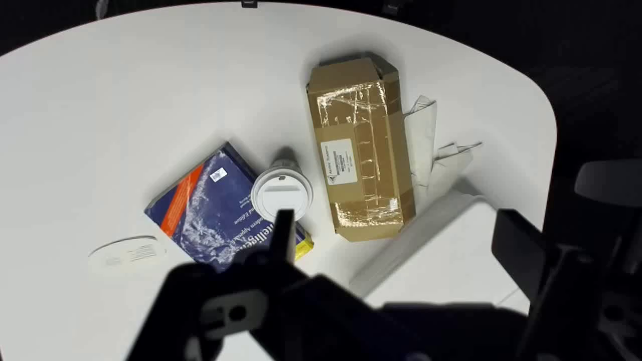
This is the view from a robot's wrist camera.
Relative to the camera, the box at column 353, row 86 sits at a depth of 0.56 m.
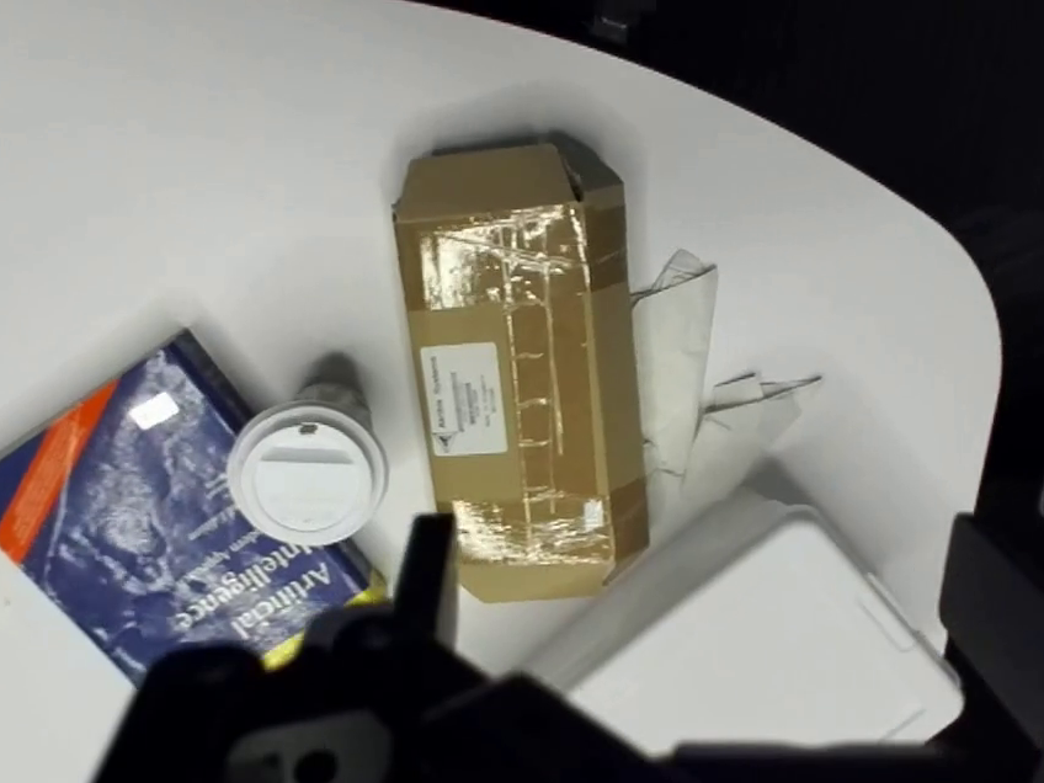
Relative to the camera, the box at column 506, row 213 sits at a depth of 0.55 m.
